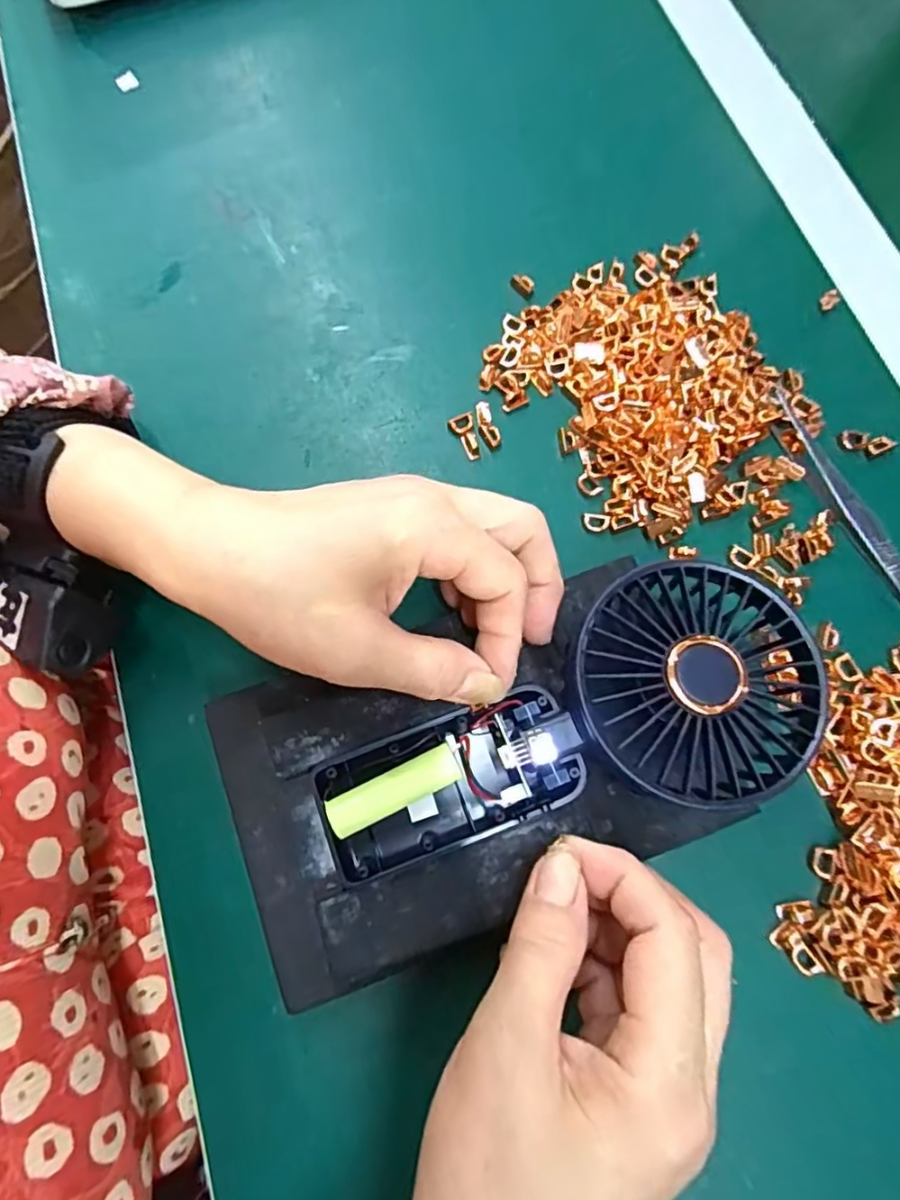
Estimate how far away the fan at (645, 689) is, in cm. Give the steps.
Endpoints: (324, 800), (826, 707)
Physical size ≈ 18.9 cm
Apparent size = sqrt((826 - 324)^2 + (800 - 707)^2) = 511 px
Focal length ≈ 600 px
Depth = focal length * physical size / apparent size = 600 * 18.9 / 511 = 22.2 cm
